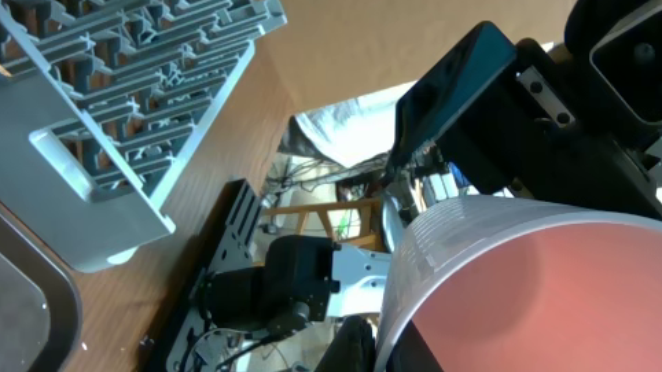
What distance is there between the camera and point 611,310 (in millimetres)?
109

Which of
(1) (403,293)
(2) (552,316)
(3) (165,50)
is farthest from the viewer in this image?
(3) (165,50)

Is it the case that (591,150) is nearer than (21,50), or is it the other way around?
(591,150)

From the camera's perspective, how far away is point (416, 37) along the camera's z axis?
0.88 meters

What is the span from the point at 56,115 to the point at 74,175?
51 mm

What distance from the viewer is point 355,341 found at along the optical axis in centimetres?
8.1

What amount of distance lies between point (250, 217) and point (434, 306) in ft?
1.72

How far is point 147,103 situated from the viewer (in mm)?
491

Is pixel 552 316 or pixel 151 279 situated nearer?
pixel 552 316

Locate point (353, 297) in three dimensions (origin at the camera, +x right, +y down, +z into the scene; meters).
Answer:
(0.024, 0.112, 0.451)

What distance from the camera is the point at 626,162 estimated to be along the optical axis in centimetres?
19.0

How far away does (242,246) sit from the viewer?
599 mm

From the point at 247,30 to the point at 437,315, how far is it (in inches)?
22.79

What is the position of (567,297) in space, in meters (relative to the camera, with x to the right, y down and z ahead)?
(0.068, 0.032, 0.122)

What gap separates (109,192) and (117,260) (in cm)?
7.7

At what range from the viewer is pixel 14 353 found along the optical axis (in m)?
0.33

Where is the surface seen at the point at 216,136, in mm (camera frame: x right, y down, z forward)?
(-159, -70, 645)

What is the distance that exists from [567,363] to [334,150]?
3.912 feet

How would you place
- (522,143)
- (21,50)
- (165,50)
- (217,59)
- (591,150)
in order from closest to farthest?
(591,150) < (522,143) < (21,50) < (165,50) < (217,59)

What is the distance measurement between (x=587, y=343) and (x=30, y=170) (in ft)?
1.15

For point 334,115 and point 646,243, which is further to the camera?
point 334,115

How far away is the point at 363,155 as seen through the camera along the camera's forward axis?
1310 millimetres

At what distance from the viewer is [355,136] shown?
4.149 ft
